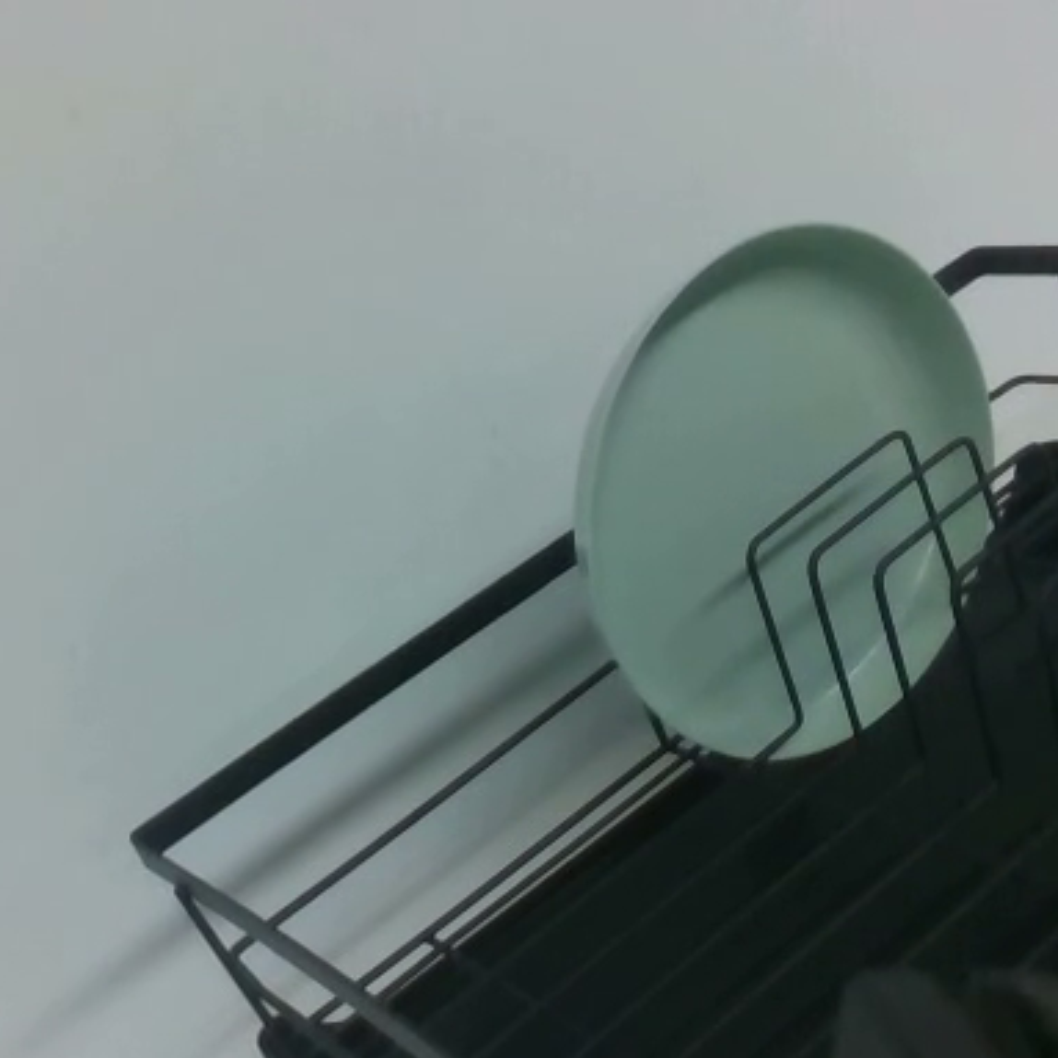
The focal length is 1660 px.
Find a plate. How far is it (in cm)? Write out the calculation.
Position in the image: (810, 343)
Edges: (682, 733), (863, 235)
Apparent size = √((863 - 682)² + (733 - 235)²) = 530 px
Real size ≈ 18.2 cm
Depth = focal length × real size / apparent size = 1660 × 18.2 / 530 = 57.0 cm
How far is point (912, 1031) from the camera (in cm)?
9.9
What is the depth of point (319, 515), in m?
0.623
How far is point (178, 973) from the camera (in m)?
0.640
